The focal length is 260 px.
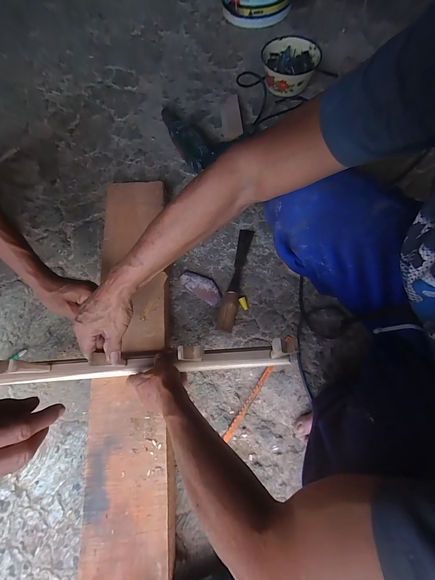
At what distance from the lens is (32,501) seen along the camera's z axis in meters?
0.510

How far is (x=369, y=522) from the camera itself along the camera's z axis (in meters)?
0.148

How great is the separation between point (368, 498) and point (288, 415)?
43.0 centimetres

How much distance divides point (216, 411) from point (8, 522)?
44.9 centimetres

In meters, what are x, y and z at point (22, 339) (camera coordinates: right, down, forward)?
(-0.467, 0.119, 0.613)

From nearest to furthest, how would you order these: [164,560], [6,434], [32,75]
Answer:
1. [6,434]
2. [164,560]
3. [32,75]

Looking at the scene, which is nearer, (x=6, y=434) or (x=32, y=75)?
(x=6, y=434)

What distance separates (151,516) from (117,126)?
102.2 cm

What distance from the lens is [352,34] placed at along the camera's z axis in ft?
3.155

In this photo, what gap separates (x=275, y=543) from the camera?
181mm

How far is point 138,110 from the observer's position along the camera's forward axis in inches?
34.03

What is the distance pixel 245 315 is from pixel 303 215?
35.5 cm

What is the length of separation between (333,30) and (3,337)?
1467mm

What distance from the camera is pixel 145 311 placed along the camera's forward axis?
0.563 metres

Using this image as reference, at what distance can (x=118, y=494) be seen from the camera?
454mm

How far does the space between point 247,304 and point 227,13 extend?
3.794 ft

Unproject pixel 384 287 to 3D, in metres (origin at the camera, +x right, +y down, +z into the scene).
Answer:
(0.240, -0.004, 0.368)

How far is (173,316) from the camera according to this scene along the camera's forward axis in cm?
63.0

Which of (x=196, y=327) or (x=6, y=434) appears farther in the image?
(x=196, y=327)

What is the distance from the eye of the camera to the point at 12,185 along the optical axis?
762 mm

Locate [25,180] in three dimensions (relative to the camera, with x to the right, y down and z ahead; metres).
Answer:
(-0.574, -0.326, 0.765)

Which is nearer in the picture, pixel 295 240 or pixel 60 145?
pixel 295 240

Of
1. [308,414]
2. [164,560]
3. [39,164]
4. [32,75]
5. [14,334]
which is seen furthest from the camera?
[32,75]
